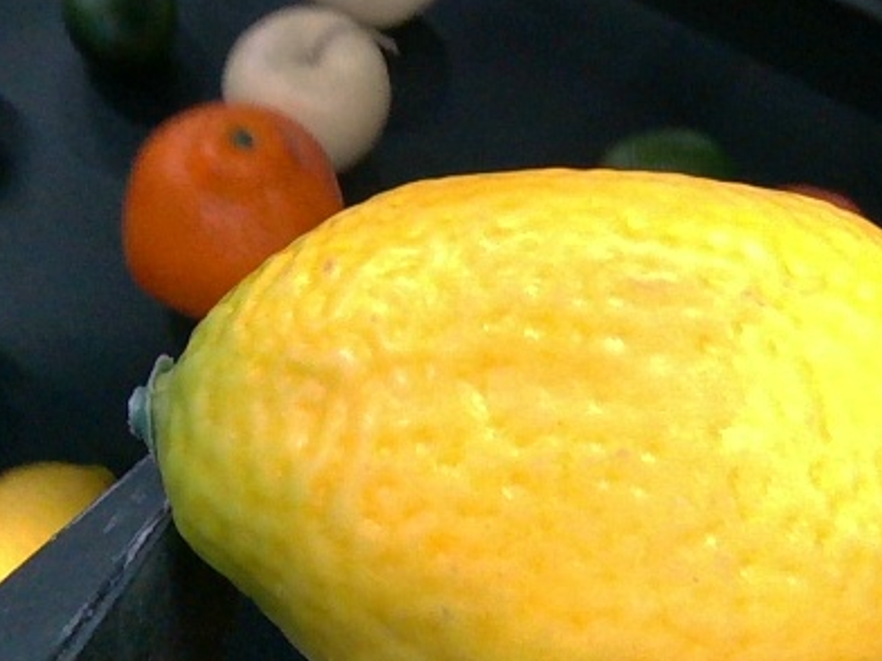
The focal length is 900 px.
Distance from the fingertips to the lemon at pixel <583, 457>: 3.6 cm.
